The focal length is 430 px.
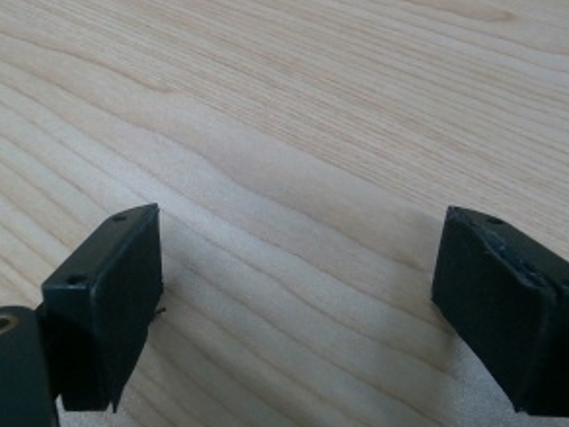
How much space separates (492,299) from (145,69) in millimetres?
124

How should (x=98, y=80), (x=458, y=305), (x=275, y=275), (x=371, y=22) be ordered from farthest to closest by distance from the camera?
1. (x=371, y=22)
2. (x=98, y=80)
3. (x=275, y=275)
4. (x=458, y=305)

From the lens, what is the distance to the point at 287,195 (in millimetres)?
120

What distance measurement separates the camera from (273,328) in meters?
0.101

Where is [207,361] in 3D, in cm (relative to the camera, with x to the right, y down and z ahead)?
(-1.8, 3.4, 9.7)

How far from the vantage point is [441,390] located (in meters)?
0.097

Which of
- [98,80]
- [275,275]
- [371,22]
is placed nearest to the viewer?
[275,275]

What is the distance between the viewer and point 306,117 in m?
0.134

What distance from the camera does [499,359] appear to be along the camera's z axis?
7.3 centimetres

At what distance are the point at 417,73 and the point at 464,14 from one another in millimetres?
39

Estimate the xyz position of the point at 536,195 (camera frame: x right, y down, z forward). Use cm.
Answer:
(7.1, -0.5, 12.4)

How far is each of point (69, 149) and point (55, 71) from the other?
0.035m

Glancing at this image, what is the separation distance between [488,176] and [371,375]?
0.223 feet

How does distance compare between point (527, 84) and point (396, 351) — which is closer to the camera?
point (396, 351)

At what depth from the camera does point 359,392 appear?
9.6 cm

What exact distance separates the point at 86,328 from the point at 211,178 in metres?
0.066

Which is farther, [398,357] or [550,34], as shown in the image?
[550,34]

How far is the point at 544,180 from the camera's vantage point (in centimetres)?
12.7

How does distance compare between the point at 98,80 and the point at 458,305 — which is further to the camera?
the point at 98,80

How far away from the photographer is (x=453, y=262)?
0.285 ft

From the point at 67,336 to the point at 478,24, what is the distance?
0.550ft

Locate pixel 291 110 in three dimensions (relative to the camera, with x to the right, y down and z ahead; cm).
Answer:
(0.2, -3.3, 13.5)

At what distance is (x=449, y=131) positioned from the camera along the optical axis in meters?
0.134
